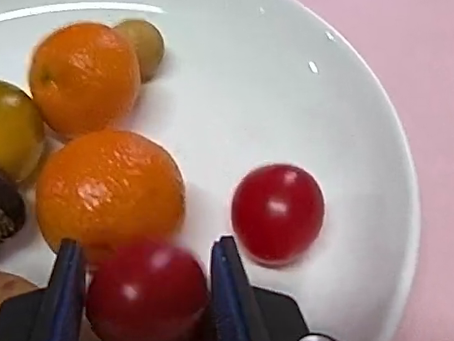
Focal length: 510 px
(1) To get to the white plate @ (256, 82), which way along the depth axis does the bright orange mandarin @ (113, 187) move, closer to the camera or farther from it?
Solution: Farther.
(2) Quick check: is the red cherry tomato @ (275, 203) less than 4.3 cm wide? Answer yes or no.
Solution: Yes.
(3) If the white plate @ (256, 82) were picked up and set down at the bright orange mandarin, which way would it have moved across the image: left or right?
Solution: Left.
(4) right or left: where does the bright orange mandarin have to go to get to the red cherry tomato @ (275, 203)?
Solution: Right.
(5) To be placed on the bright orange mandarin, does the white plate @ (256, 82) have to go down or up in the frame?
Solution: Down.
